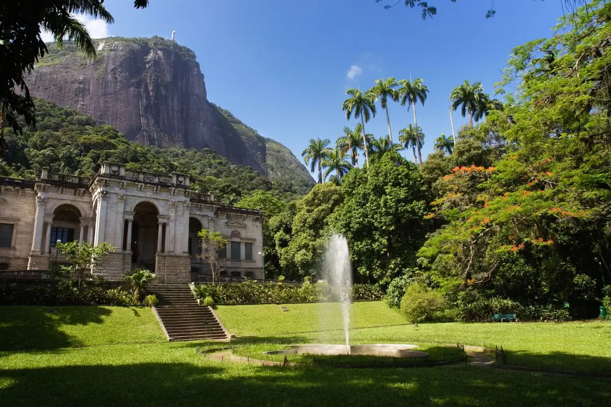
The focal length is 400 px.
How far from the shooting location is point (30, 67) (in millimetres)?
7090

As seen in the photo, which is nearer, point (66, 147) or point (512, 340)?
point (512, 340)

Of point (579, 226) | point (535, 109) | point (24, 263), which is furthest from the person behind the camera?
point (24, 263)

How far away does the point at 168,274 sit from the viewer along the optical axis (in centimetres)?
2941

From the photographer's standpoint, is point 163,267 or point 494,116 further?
point 163,267

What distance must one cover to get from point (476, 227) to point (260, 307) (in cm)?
1339

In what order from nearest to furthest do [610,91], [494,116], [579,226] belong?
1. [610,91]
2. [494,116]
3. [579,226]

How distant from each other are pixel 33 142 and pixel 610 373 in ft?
235

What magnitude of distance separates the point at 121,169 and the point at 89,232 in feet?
18.3

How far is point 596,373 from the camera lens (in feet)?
26.0

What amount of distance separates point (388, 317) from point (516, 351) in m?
15.1

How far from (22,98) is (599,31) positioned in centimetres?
1449

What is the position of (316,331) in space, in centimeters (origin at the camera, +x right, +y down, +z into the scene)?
(59, 658, 2039)

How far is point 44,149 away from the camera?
197 feet

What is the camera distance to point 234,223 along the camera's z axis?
125ft

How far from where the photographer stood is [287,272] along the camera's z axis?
40781 millimetres

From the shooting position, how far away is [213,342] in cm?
1656

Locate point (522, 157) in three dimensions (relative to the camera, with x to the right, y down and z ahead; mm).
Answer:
(10234, -2153, 18750)

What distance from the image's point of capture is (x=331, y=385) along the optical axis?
6969 millimetres

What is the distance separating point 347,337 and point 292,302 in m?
13.6

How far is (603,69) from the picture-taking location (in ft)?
36.9

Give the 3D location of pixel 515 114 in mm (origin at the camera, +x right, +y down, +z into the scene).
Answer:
(8313, -3537, 15711)
